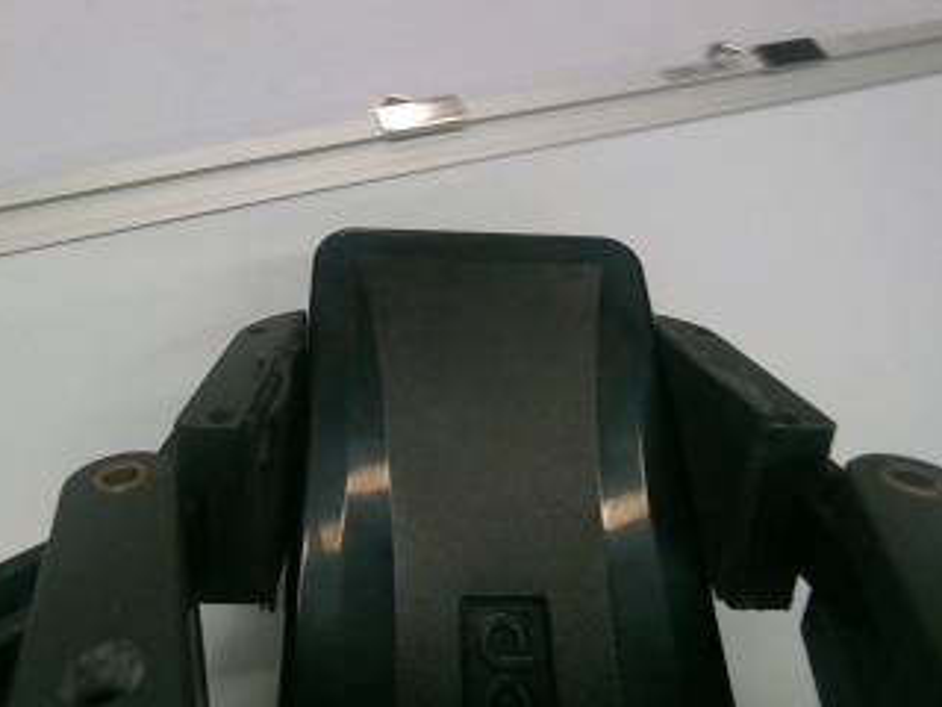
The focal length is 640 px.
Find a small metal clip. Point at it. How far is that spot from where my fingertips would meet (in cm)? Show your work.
Where the fingertips would meet: at (460, 365), depth ~ 11.2 cm
Small metal clip: at (410, 116), depth ~ 14.4 cm
Ahead = object depth - fingertip depth = 14.4 - 11.2 = 3.2 cm
Right of the fingertips ~ -0.8 cm
Down from the fingertips ~ -5.5 cm
Straight-line distance = sqrt(ahead**2 + right**2 + down**2) = sqrt(3.2**2 + (-0.8)**2 + (-5.5)**2) = 6.4 cm
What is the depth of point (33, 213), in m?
0.128
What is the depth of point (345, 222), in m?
0.134
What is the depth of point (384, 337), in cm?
8.6
